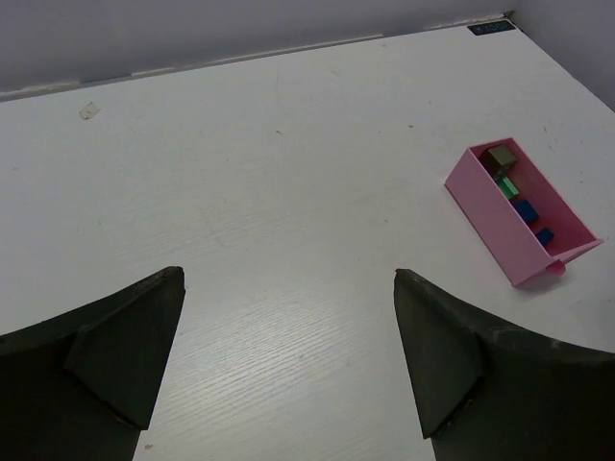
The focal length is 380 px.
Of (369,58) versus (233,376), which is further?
(369,58)

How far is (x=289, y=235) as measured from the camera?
0.455m

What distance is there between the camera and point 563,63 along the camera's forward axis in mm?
760

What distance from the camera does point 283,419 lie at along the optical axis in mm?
353

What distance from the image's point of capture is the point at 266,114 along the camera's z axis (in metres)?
0.554

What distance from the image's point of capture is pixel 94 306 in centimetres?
10.1

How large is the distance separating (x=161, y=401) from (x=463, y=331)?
1.115ft

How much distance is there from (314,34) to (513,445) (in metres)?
0.713

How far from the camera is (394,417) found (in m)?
0.365

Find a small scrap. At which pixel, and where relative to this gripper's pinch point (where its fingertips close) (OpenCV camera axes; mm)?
(88, 110), offset (-288, -188, 369)

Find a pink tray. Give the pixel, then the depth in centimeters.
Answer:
(488,222), 46.5 centimeters

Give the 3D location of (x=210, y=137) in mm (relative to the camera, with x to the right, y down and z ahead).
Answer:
(-123, -133, 519)

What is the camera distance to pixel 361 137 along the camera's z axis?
0.553 meters

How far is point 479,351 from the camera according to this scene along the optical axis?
0.251 ft

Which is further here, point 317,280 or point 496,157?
point 496,157

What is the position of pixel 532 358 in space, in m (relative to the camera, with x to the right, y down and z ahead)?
(0.038, 0.020, 0.061)

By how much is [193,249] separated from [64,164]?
0.676 feet

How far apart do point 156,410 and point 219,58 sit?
21.11 inches

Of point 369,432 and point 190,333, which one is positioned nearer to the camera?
point 369,432
